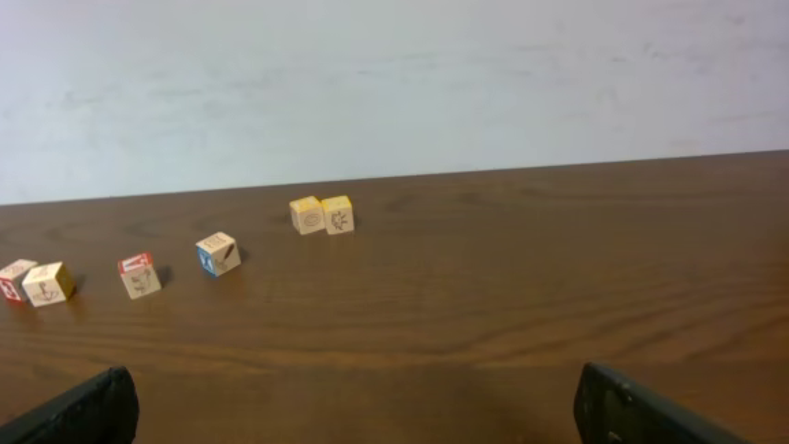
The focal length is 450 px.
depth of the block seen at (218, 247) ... 432 millimetres.
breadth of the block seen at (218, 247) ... 37 millimetres.
